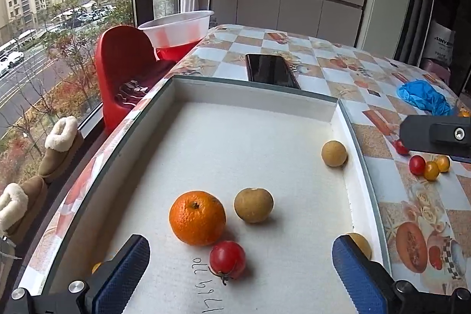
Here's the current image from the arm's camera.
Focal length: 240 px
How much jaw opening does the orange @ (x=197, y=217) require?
3.7 cm
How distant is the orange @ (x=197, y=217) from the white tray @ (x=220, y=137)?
11.9 cm
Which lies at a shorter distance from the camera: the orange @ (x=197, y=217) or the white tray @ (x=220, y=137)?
the orange
